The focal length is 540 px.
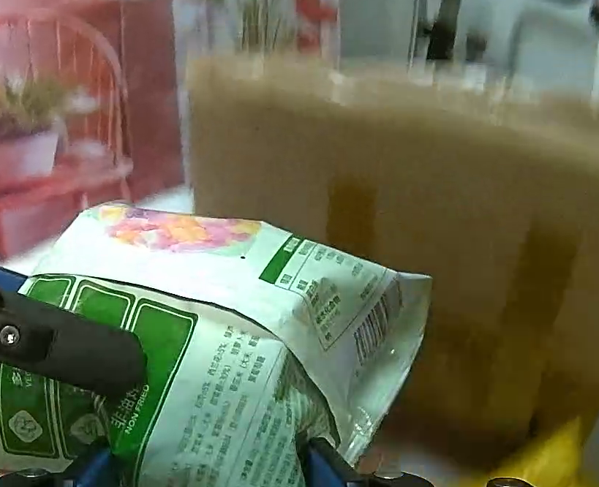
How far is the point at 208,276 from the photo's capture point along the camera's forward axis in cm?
14.0

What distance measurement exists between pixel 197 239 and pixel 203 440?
0.058 meters

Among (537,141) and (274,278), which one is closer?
(274,278)

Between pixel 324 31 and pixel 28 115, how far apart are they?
702 mm

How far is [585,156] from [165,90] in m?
1.021

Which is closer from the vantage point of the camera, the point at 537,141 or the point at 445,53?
the point at 537,141

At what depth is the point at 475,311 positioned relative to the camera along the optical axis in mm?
300

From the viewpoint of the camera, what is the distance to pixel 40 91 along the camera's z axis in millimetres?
990

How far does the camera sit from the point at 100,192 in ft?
3.738

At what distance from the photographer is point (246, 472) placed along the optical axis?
0.120 meters

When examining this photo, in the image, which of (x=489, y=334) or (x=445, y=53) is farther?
(x=445, y=53)

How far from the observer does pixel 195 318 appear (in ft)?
0.424

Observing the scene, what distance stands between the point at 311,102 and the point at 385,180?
0.201ft

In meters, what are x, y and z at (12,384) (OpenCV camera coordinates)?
(-0.076, 0.036, 0.128)

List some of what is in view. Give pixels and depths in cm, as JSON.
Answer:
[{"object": "open cardboard box", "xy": [420, 220], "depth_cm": 30.0}]

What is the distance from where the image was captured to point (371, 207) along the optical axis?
314 mm

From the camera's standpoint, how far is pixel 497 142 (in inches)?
10.34

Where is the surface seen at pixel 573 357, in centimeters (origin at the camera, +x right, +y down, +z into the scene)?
(15.7, 5.8, 27.8)
